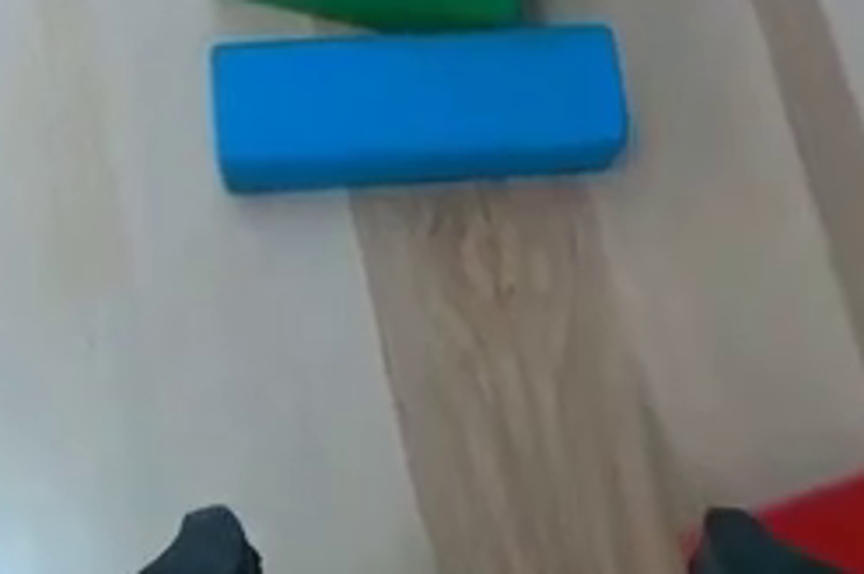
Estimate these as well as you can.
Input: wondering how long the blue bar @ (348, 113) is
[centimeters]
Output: 7.5 centimeters
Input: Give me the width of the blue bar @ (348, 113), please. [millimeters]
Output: 26 millimeters
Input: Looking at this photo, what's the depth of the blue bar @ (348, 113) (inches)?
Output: 8.0 inches
